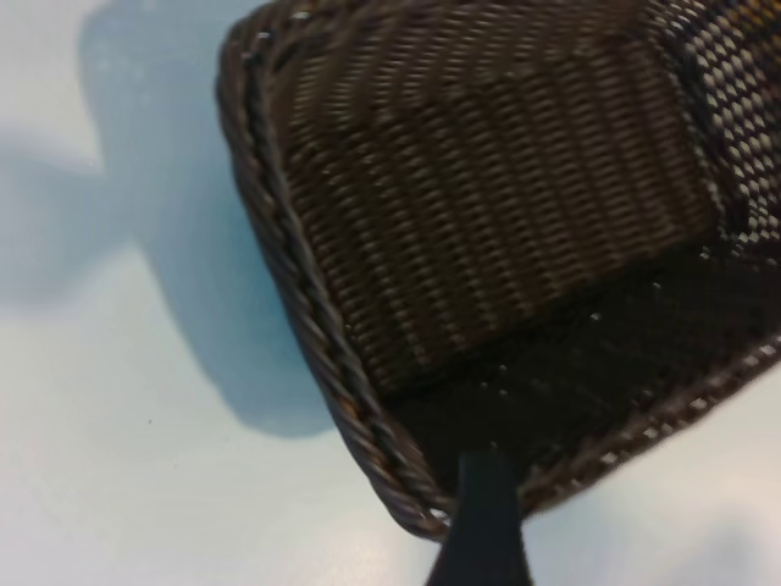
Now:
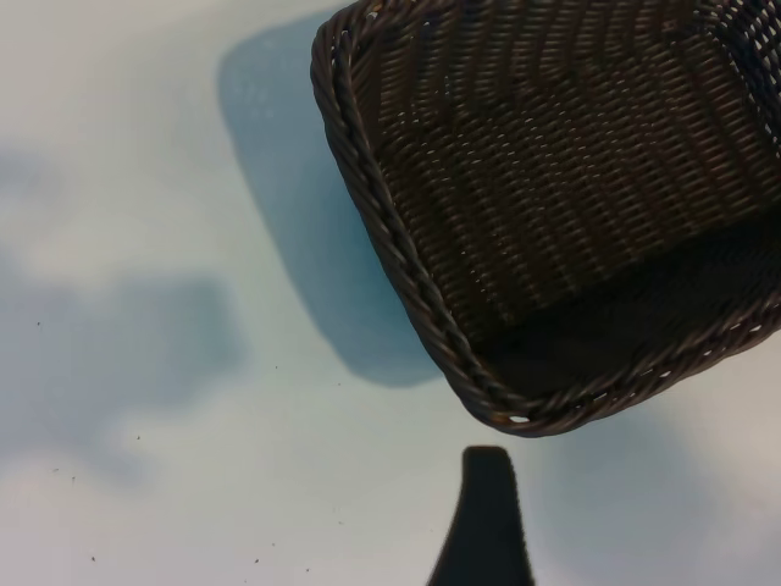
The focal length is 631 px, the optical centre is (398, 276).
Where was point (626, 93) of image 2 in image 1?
[561, 103]
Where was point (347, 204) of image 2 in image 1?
[243, 223]
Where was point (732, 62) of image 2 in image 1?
[672, 75]
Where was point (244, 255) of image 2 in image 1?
[111, 288]
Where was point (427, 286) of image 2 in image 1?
[346, 377]
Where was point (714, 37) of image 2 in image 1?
[656, 44]
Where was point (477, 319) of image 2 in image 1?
[391, 363]
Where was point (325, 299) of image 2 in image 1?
[214, 341]
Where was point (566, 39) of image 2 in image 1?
[507, 41]
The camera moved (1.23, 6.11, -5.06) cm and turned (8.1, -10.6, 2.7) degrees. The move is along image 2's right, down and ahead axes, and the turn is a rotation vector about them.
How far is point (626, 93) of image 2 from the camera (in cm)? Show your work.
Match in image 1: (561, 103)
Lens distortion: small
Without the rotation = (561, 103) rotated by (-8.1, 10.6, -2.7) degrees = (679, 177)
Shift in y = 177 - 93 = 84 px
Pixels from centre = 177 - 276 = -99 px
Depth = (focal length * move down - pixels from centre * move ahead) / shift = (631 * 6.11 - (-99) * (-5.06)) / 84 = (3855.41 - 500.94) / 84 = 3354.47 / 84 = 39.9 cm
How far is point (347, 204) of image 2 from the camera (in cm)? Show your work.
Match in image 1: (243, 223)
Lens distortion: small
Without the rotation = (243, 223) rotated by (-8.1, 10.6, -2.7) degrees = (363, 317)
Shift in y = 317 - 204 = 113 px
Pixels from centre = 317 - 276 = 41 px
Depth = (focal length * move down - pixels from centre * move ahead) / shift = (631 * 6.11 - 41 * (-5.06)) / 113 = (3855.41 - (-207.46)) / 113 = 4062.87 / 113 = 36.0 cm
